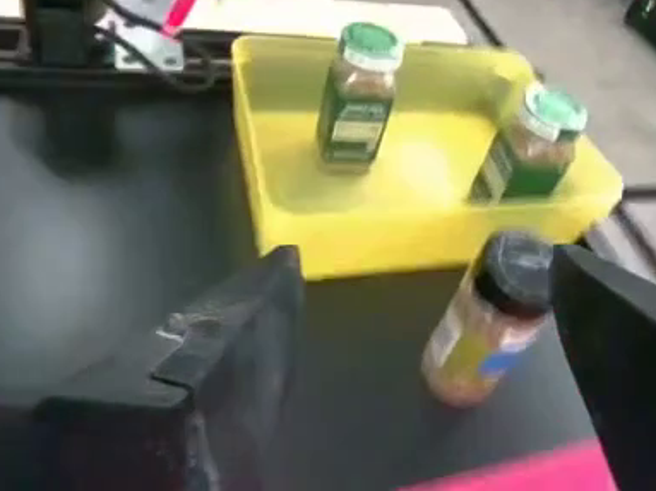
Q: If the arm must stay on the far side of the cap at 512,286 from the green-capped jar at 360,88, which side of the cap at 512,286 should it be on, left or right? Format: JSON
A: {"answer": "right"}
Q: A list sorted from nearest to farthest from the camera puts the green-capped jar before the cap at 512,286. Is that order correct or wrong? Format: JSON
A: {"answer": "wrong"}
Q: If the gripper drifted off the cap at 512,286 and ended up over the green-capped jar, which way did it drift, right or left? Format: JSON
A: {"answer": "left"}
Q: Sorting items by how far they are from the camera, closest first, does the cap at 512,286 come after the green-capped jar? Format: JSON
A: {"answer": "no"}
